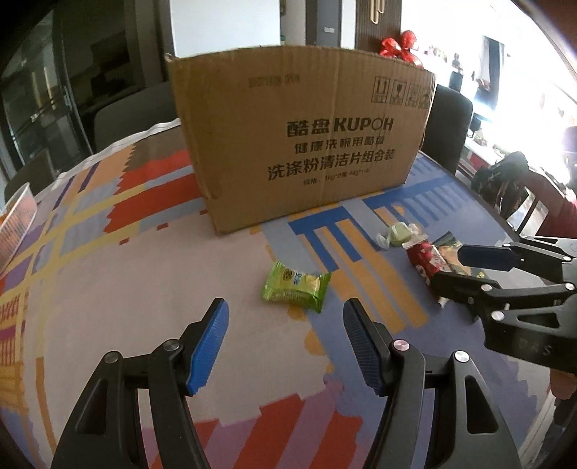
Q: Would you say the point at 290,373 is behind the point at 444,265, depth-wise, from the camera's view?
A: No
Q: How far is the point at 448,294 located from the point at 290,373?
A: Roughly 118 mm
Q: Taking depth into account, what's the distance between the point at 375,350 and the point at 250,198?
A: Roughly 143 mm
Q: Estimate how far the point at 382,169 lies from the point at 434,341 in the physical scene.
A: Roughly 170 mm
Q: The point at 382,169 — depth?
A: Roughly 206 mm
